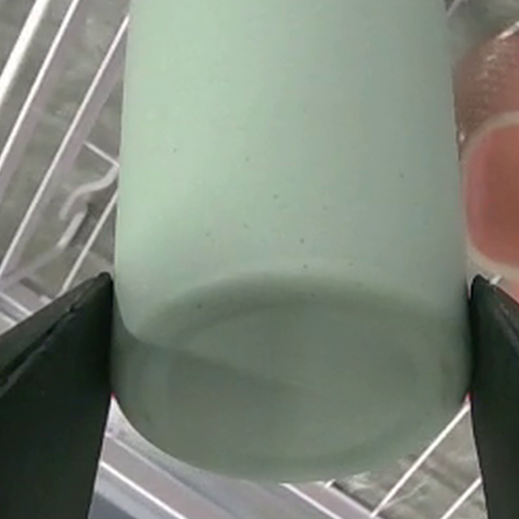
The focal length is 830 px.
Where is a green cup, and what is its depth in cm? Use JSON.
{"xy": [291, 256], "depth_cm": 12.1}
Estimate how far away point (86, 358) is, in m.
0.13
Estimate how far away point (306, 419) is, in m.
0.14
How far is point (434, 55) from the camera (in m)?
0.16
